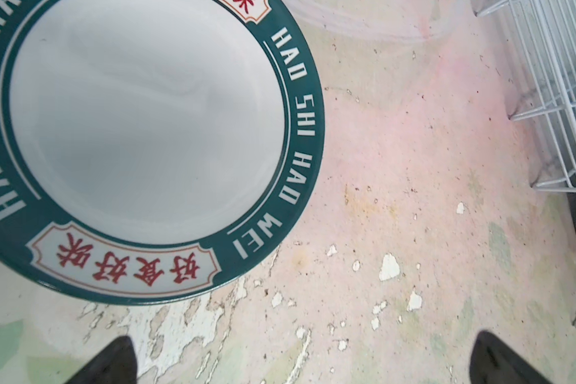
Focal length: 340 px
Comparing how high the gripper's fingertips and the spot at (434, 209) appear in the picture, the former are lower.
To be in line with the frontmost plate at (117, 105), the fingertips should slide 95 mm left.
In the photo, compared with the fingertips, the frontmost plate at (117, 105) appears higher.
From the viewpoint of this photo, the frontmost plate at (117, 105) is 179 mm away.
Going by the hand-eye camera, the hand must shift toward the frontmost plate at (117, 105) up.
